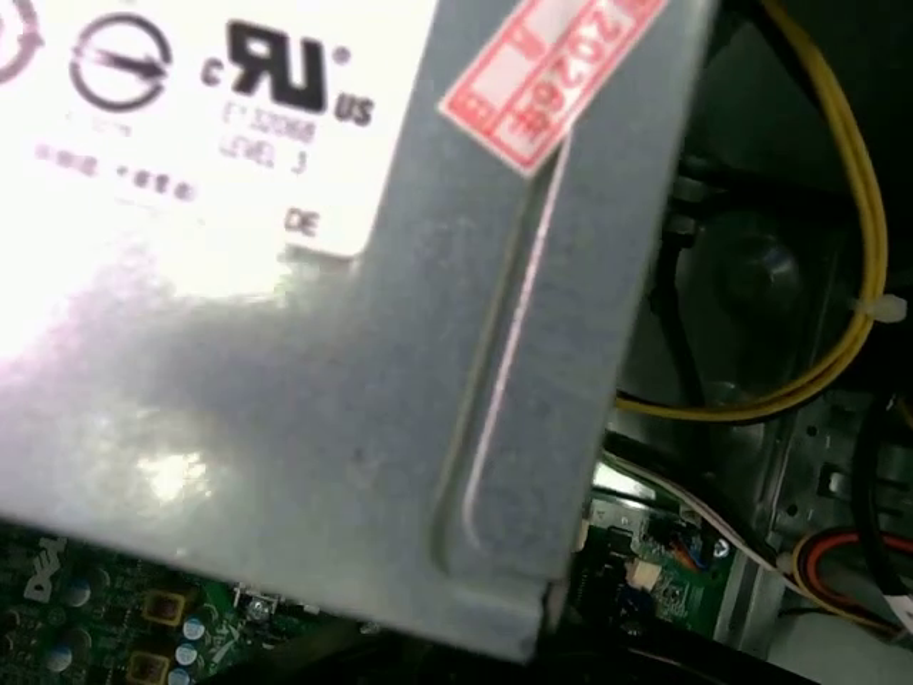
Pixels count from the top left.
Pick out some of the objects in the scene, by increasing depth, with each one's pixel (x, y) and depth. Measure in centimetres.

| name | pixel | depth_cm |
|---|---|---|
| silver metal power supply | [271, 318] | 3.2 |
| yellow cable | [862, 177] | 10.2 |
| white cable tie | [889, 308] | 10.7 |
| black cable | [865, 460] | 12.2 |
| red cable | [822, 547] | 14.8 |
| black cable | [812, 543] | 15.0 |
| green circuit board | [72, 611] | 16.9 |
| green circuit board | [686, 595] | 17.4 |
| black cable | [665, 465] | 17.4 |
| black cable | [664, 298] | 18.5 |
| black cable | [733, 189] | 18.7 |

